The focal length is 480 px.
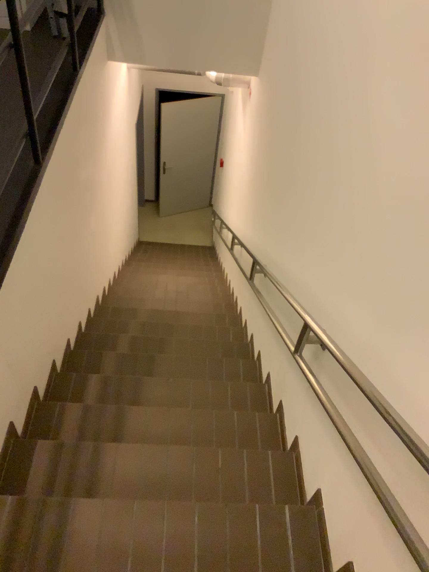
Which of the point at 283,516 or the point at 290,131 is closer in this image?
the point at 283,516

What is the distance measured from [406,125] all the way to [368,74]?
0.37 meters

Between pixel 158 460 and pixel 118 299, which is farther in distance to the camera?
pixel 118 299

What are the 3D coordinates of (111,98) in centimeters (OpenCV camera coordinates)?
(-88, -156, 411)

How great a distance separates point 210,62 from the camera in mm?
3738

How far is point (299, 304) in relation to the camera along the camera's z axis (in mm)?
2146

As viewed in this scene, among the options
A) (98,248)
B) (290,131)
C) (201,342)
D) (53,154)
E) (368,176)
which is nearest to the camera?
(368,176)

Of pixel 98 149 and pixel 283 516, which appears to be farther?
pixel 98 149

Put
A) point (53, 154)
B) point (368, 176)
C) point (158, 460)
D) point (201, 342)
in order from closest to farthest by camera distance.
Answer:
point (368, 176)
point (158, 460)
point (53, 154)
point (201, 342)

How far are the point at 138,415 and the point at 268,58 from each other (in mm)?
2615

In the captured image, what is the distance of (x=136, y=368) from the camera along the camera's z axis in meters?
2.78

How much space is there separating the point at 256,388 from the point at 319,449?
967mm

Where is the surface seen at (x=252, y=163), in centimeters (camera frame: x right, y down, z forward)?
(31, -94, 385)

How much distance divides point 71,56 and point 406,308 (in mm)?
2312

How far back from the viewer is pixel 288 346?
7.24ft

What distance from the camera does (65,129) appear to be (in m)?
2.49

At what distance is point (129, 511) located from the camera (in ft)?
5.29

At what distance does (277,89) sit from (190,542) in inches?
100

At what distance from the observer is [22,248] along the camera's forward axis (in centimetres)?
192

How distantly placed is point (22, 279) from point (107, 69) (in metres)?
2.50

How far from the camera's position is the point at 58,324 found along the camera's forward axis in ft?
8.36

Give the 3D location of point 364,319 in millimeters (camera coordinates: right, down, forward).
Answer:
(445, 117, 1414)

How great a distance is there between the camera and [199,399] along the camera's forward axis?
2.49 meters
